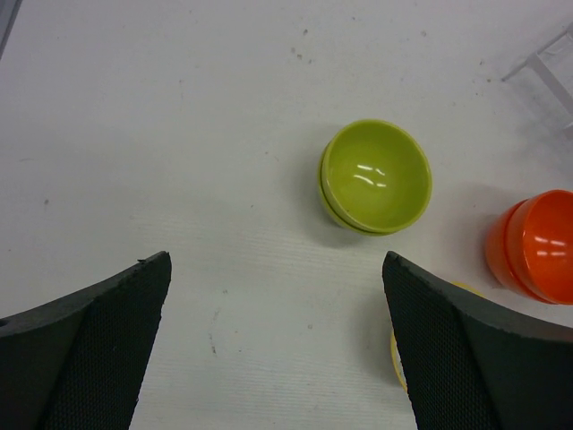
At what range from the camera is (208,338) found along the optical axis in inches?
13.11

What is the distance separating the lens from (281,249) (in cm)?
36.4

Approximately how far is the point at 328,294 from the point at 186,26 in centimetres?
34.1

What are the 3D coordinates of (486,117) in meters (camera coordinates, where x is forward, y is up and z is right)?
(0.450, 0.130, 0.253)

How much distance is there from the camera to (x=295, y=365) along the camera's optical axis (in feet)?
1.125

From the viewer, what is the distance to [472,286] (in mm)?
396

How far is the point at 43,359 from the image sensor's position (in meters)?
0.074

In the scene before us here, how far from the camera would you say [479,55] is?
0.470m

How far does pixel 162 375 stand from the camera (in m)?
0.319

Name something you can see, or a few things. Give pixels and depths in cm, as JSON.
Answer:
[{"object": "yellow-green bowl", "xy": [376, 176], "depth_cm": 37.9}]

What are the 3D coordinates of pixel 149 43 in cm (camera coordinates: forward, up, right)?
(38.5, 19.4, -16.0)

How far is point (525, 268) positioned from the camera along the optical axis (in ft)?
1.057

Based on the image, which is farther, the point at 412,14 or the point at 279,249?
the point at 412,14

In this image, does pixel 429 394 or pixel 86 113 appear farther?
pixel 86 113

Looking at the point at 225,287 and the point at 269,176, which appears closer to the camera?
the point at 225,287

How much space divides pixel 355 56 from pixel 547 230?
298mm

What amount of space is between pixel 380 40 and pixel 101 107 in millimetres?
342

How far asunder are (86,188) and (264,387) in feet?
0.855
